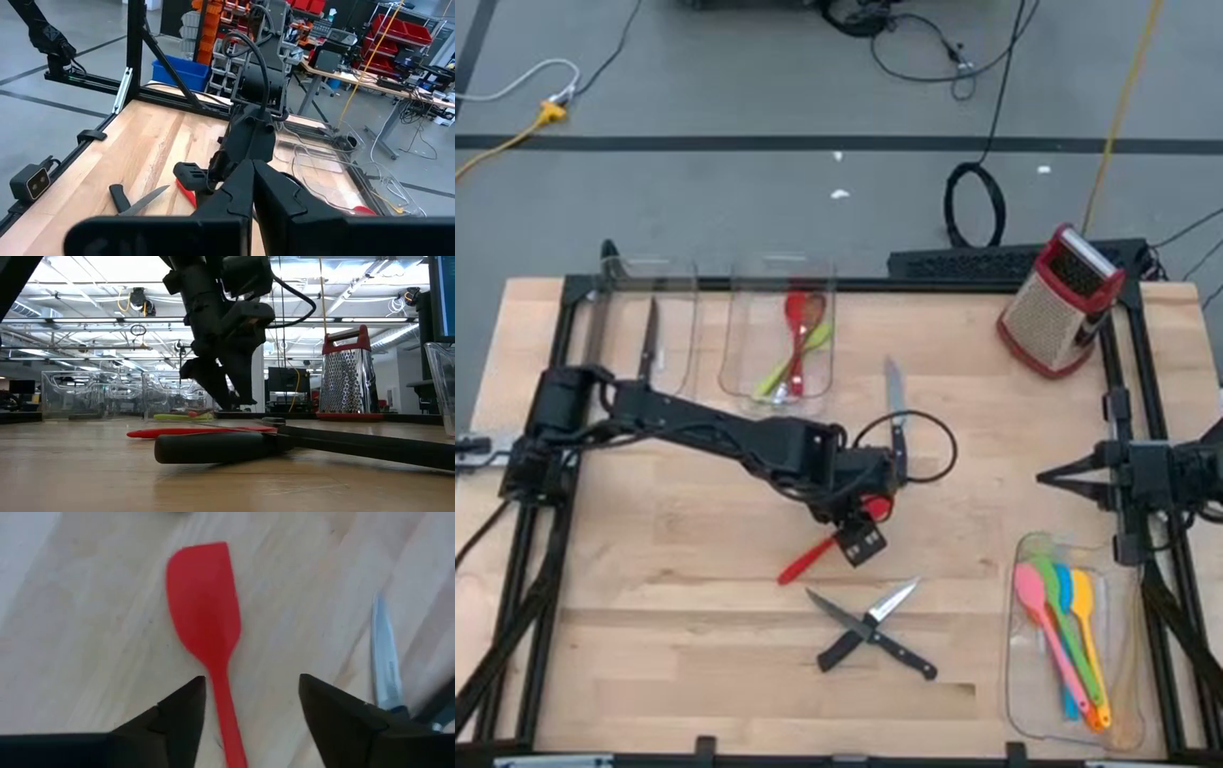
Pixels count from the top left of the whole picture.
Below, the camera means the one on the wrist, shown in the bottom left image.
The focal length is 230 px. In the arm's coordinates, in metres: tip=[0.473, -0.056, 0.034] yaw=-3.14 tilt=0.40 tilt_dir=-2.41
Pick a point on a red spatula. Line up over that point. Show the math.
Red spatula: at (205, 619)
Spot straight below the gripper: (230, 669)
Gap right in the image ≈ -0.016 m
Gap up in the image ≈ 0.030 m
Image right, in the arm's axes = (cos(yaw), sin(yaw)) = (cos(-3.14), sin(-3.14)) = (-1.000, -0.002)
Image up, in the arm's axes = (-sin(yaw), cos(yaw)) = (0.002, -1.000)
Move = gap right × image right + gap up × image up = -0.016 × (-1.000, -0.002) + 0.030 × (0.002, -1.000) = (0.016, -0.030) m
Target = tip + move = (0.473, -0.056) + (0.016, -0.030) = (0.489, -0.086) m
Length of the move = √(0.016² + (-0.030)²) = 0.034 m
Lined up before the move (within 0.02 m)? 0.034 ≥ 0.02, so no
